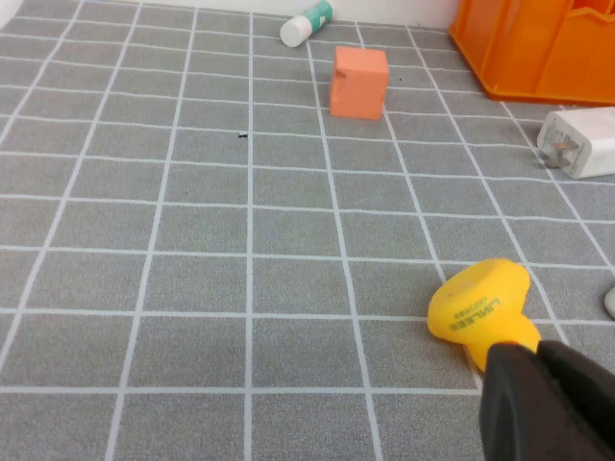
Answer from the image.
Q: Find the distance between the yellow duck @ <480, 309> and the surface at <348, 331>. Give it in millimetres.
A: Approximately 61 mm.
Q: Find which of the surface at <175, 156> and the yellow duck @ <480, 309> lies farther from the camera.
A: The surface at <175, 156> is more distant.
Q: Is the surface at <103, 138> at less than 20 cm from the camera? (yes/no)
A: no
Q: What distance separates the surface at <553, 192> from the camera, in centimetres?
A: About 37.0 cm.
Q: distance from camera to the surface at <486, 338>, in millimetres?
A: The camera is 244 mm from the surface at <486, 338>.
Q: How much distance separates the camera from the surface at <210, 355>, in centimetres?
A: Maybe 24.9 cm.
